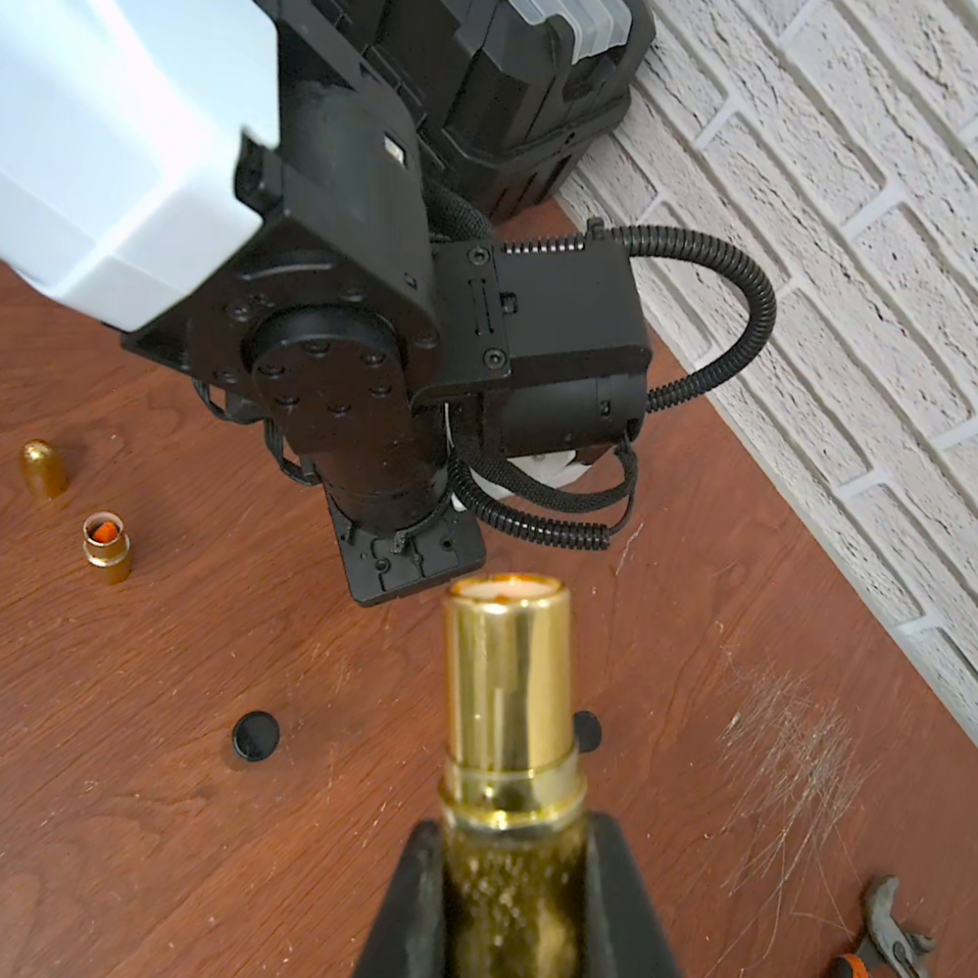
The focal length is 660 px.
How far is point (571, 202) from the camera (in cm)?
64.0
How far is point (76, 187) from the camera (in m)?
0.108
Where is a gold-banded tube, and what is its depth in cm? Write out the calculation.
Location: (513, 777)
Edge pixels: (445, 833), (585, 828)
Size in the image = sqrt((585 - 445)^2 + (833 - 828)^2) = 140 px
Actual size ≈ 1.6 cm
Distance from the camera = focal length * actual size / size in the image = 660 * 1.6 / 140 = 7.5 cm
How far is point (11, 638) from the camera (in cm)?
32.6
